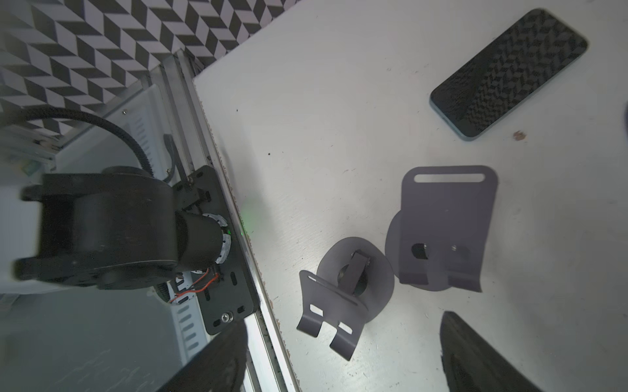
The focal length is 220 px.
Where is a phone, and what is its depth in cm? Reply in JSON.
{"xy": [539, 45], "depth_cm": 23.8}
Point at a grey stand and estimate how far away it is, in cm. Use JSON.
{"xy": [352, 279], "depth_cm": 22.1}
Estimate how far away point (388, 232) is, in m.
0.246
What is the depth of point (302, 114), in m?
0.298
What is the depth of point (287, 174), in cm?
28.7
